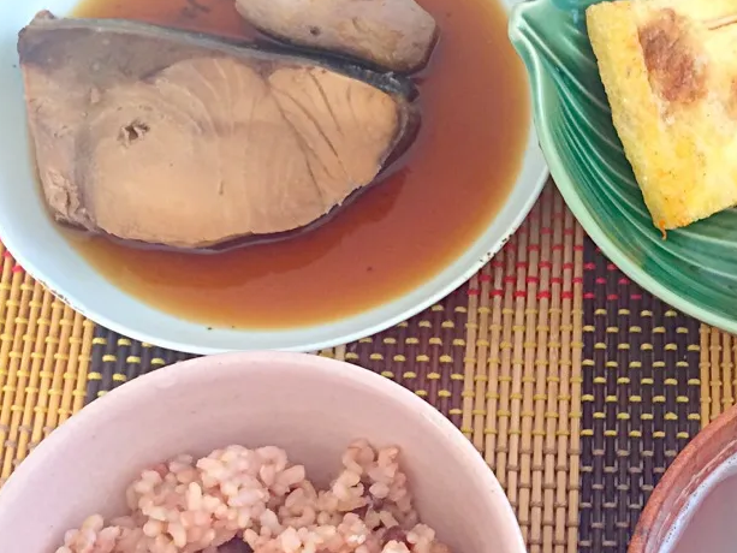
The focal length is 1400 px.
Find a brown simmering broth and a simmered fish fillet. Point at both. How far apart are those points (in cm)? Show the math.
Brown simmering broth: at (386, 209), depth ≈ 37.1 cm
Simmered fish fillet: at (198, 132), depth ≈ 35.8 cm
Difference across the image ≈ 5.0 cm
Depth difference = 37.1 - 35.8 = 1.3 cm
Straight-line distance = sqrt(difference across the image^2 + depth difference^2) = sqrt(5.0^2 + 1.3^2) = 5.2 cm
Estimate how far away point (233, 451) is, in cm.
28.2
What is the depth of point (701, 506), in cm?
29.7
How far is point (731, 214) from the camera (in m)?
0.36
